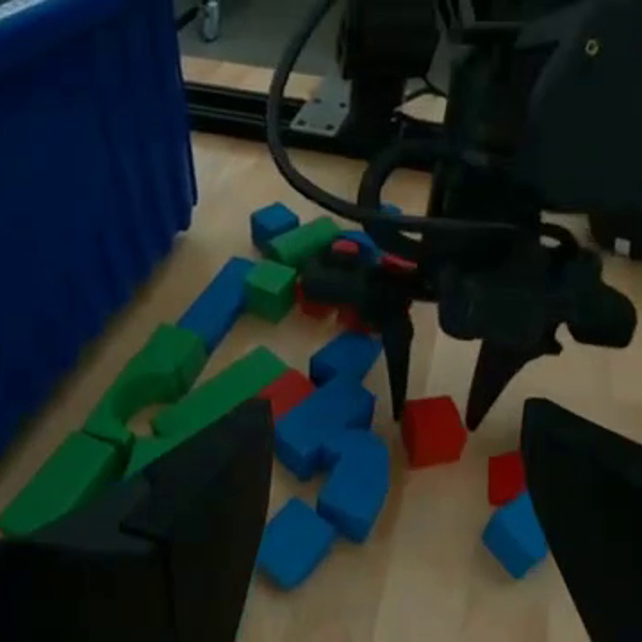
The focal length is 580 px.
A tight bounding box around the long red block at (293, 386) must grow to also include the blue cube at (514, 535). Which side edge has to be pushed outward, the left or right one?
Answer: right
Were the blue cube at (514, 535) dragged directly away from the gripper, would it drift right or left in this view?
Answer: right
